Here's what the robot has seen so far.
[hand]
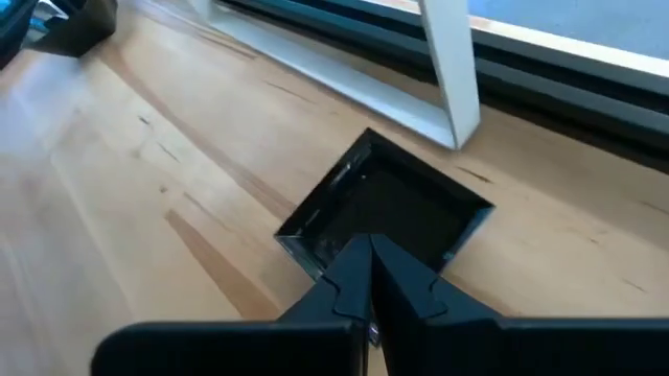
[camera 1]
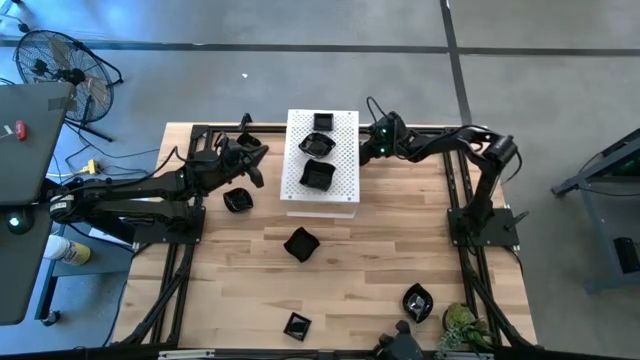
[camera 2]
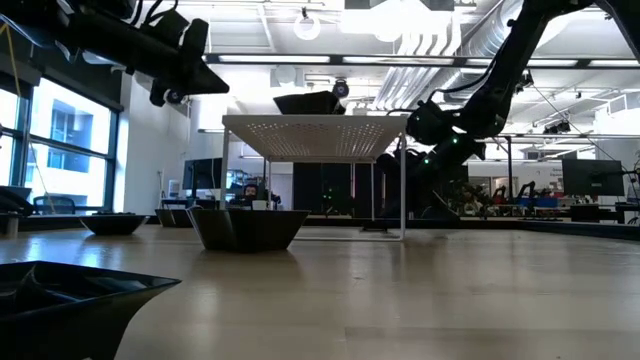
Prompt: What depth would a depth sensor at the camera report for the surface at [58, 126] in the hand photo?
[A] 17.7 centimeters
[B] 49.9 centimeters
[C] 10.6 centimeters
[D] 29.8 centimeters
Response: D

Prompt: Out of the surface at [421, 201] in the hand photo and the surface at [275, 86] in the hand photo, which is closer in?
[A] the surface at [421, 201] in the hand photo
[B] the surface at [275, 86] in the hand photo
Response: A

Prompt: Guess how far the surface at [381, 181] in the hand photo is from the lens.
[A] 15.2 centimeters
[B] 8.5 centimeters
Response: A

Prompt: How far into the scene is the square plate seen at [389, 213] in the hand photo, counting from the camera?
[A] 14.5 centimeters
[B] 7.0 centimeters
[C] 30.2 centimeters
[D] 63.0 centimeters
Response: A

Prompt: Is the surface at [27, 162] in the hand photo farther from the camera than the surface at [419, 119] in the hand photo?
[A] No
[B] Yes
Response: B

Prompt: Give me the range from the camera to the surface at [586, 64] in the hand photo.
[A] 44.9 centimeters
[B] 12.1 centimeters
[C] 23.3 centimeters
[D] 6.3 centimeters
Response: B

